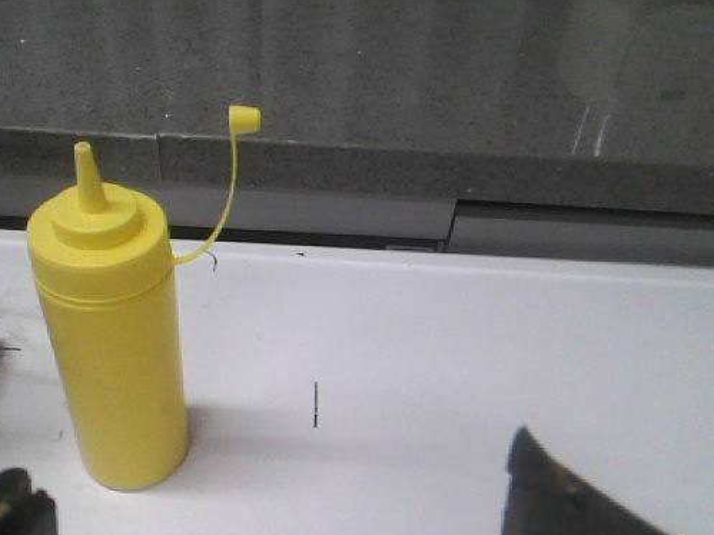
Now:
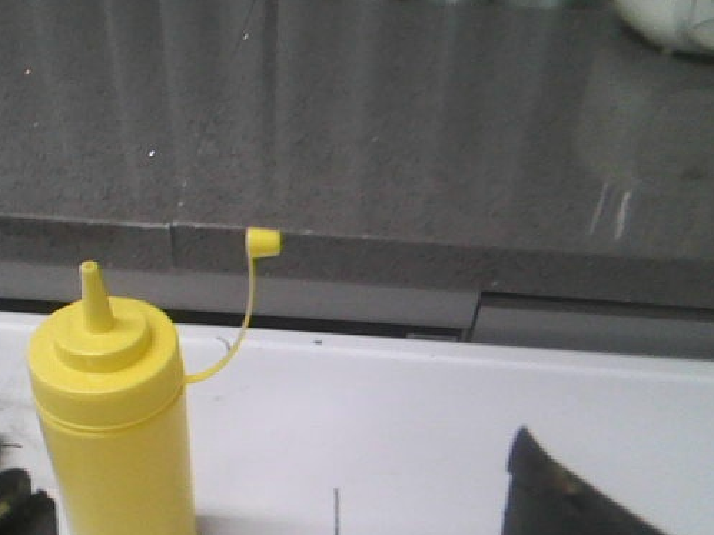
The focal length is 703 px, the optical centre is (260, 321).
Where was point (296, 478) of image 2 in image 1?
[281, 374]
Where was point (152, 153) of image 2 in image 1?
[138, 68]
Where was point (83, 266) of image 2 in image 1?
[77, 149]
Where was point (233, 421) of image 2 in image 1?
[221, 324]
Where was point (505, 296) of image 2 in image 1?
[482, 205]
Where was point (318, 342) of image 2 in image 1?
[300, 254]
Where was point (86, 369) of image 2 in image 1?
[82, 246]
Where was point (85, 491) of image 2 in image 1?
[82, 366]
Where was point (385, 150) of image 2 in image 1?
[368, 65]
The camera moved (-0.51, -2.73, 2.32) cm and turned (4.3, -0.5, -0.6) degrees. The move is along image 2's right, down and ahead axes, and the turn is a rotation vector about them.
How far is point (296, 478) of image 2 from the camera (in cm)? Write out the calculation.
In image 1: (281, 374)
Lens distortion: small
Without the rotation = (281, 374) rotated by (-4.3, 0.5, 0.6) degrees = (287, 428)
Parallax in y = 428 − 478 = -50 px
Pixels from centre = 428 − 321 = 107 px
Depth = (focal length × move down − pixels from centre × move ahead) ÷ parallax = (703 × (-2.73) − 107 × 2.32) ÷ (-50) = (-1919.19 − 248.24) ÷ (-50) = -2167.43 ÷ (-50) = 43.3 cm
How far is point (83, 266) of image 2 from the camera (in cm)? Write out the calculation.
In image 1: (77, 149)
Lens distortion: small
Without the rotation = (77, 149) rotated by (-4.3, 0.5, 0.6) degrees = (88, 202)
Parallax in y = 202 − 266 = -64 px
Pixels from centre = 202 − 321 = -119 px
Depth = (focal length × move down − pixels from centre × move ahead) ÷ parallax = (703 × (-2.73) − (-119) × 2.32) ÷ (-64) = (-1919.19 − (-276.08)) ÷ (-64) = -1643.11 ÷ (-64) = 25.7 cm
